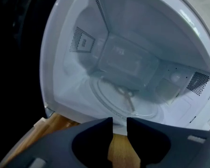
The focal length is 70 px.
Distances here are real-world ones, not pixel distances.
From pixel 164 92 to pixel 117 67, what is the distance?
227mm

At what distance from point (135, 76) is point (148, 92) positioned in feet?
0.32

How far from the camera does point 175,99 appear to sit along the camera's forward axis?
13.7cm

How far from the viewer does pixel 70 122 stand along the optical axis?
4.83 inches

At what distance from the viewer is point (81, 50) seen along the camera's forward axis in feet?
0.63

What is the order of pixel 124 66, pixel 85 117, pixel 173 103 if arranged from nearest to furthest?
pixel 85 117
pixel 173 103
pixel 124 66

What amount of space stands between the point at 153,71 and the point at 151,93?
11.3cm

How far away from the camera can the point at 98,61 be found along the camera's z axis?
32.2 cm

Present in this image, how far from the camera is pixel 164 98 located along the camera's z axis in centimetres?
17.8

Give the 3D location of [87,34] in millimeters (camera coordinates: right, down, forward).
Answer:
(-52, -132, 172)

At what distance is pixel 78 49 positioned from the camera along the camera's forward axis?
172 mm

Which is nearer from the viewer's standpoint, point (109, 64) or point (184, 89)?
point (184, 89)

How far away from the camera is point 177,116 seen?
0.381 ft

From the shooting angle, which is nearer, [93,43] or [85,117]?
[85,117]

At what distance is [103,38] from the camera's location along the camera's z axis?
26.2cm

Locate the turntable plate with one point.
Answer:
(125,102)

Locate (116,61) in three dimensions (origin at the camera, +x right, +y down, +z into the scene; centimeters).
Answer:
(4.8, -10.7, 31.4)

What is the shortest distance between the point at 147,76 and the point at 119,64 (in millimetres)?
144
